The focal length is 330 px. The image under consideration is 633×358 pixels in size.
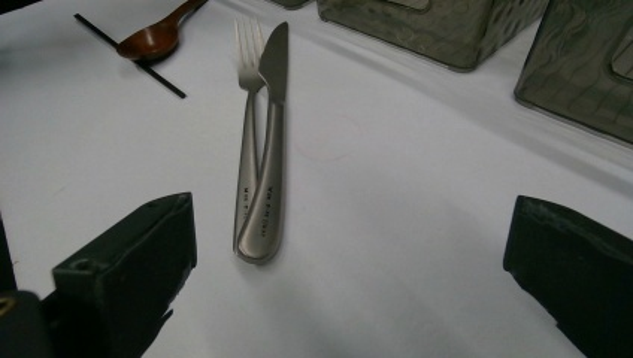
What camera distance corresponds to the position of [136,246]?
0.200ft

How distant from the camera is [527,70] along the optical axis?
17.6cm

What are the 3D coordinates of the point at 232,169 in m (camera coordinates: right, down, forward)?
(-0.047, -0.006, 0.184)

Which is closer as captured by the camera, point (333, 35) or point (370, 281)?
point (370, 281)

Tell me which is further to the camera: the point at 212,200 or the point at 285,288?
the point at 212,200

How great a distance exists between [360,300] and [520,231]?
0.220ft

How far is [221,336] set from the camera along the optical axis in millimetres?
128

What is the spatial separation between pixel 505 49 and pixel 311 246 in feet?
0.62

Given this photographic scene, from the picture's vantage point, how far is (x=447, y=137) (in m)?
0.18

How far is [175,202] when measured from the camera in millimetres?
77

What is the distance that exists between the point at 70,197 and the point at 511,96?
26.6cm

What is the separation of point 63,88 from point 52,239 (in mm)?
163

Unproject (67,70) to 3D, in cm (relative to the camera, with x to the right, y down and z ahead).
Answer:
(-22.1, -9.8, 28.7)

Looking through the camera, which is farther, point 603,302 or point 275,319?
point 275,319

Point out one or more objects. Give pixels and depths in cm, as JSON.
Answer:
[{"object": "brown wooden spoon", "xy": [153, 41], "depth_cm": 27.3}, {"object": "steel knife", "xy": [273, 149], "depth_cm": 18.4}]

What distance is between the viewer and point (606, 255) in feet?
0.21

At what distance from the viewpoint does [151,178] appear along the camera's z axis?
18.9 centimetres

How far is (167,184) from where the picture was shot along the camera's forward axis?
184mm
